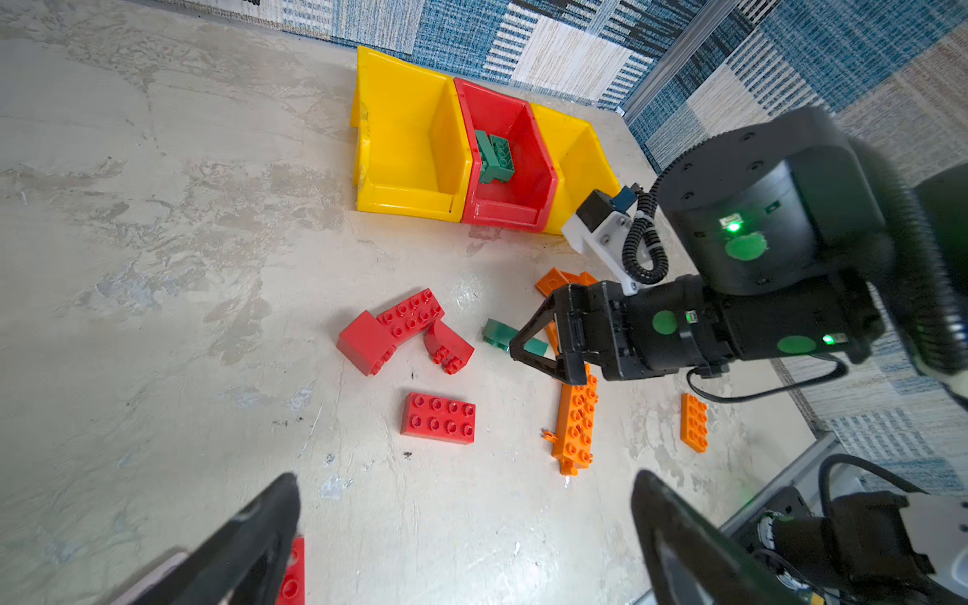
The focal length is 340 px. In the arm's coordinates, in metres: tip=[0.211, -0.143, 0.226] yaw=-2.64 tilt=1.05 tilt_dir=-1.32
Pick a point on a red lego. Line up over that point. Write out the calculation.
Red lego: at (435, 417)
Going straight down, the gripper lands at: (351, 502)
Error right in the image ≈ 0.059 m
Error up in the image ≈ 0.060 m
Image right, in the arm's axes = (cos(yaw), sin(yaw)) = (cos(-2.64), sin(-2.64)) = (-0.877, -0.481)
Image up, in the arm's axes = (-sin(yaw), cos(yaw)) = (0.481, -0.877)
Move = error right × image right + error up × image up = 0.059 × (-0.877, -0.481) + 0.060 × (0.481, -0.877) = (-0.023, -0.081) m
Target = tip + move = (0.211, -0.143) + (-0.023, -0.081) = (0.188, -0.224) m
Length of the move = √((-0.023)² + (-0.081)²) = 0.084 m
Lined up before moving (within 0.02 m)? 0.084 ≥ 0.02, so no
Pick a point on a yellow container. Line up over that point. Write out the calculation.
Yellow container: at (411, 175)
Going straight down, the gripper lands at: (351, 502)
Error right in the image ≈ 0.021 m
Error up in the image ≈ 0.342 m
Image right, in the arm's axes = (cos(yaw), sin(yaw)) = (cos(-2.64), sin(-2.64)) = (-0.877, -0.481)
Image up, in the arm's axes = (-sin(yaw), cos(yaw)) = (0.481, -0.877)
Move = error right × image right + error up × image up = 0.021 × (-0.877, -0.481) + 0.342 × (0.481, -0.877) = (0.146, -0.310) m
Target = tip + move = (0.211, -0.143) + (0.146, -0.310) = (0.357, -0.453) m
Length of the move = √(0.146² + (-0.310)²) = 0.343 m
Lined up before moving (within 0.02 m)? 0.343 ≥ 0.02, so no
